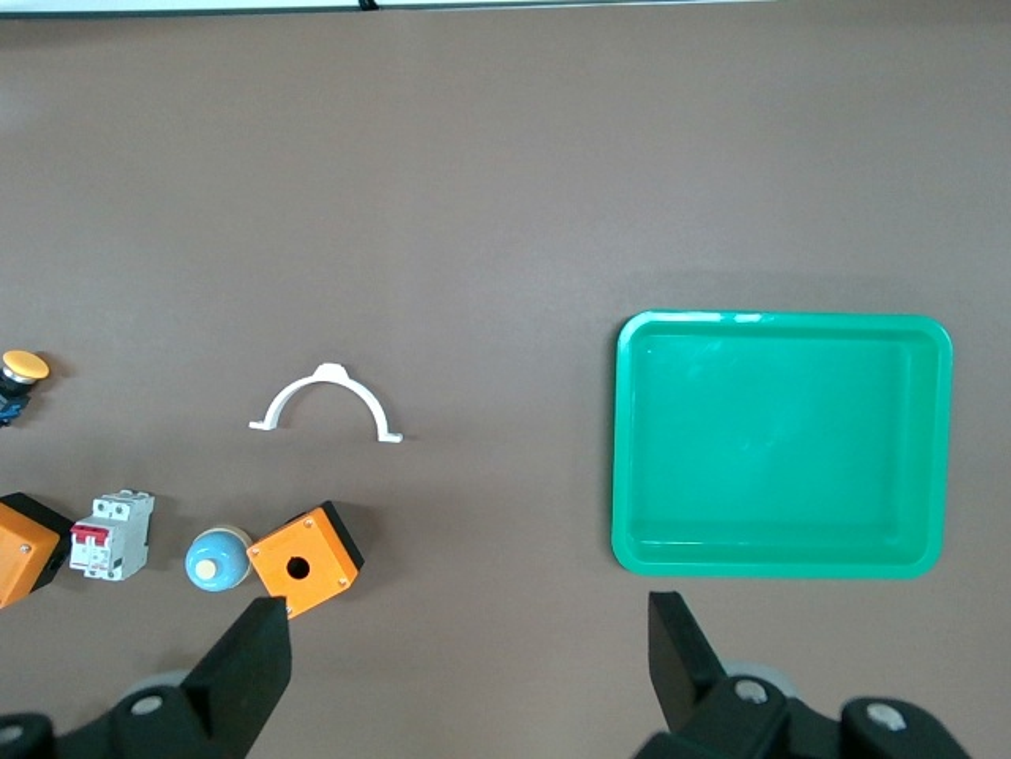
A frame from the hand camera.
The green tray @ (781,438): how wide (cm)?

~33.0 centimeters

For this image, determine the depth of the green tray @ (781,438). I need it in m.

~0.627 meters

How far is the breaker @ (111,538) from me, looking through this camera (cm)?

~56.7 centimeters

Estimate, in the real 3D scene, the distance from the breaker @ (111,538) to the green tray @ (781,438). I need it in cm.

~66.1 centimeters

